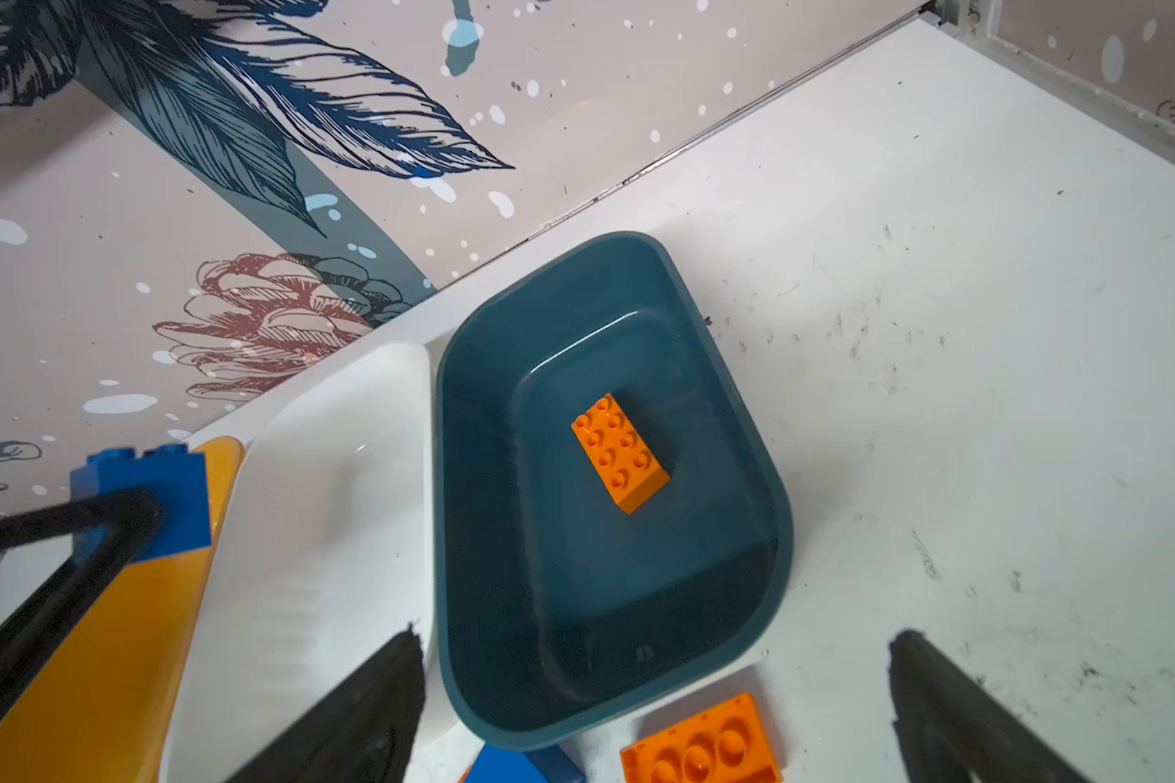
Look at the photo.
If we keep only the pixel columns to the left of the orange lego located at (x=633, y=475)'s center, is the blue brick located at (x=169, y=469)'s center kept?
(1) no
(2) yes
2
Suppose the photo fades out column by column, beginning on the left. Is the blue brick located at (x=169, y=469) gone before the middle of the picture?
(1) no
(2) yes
2
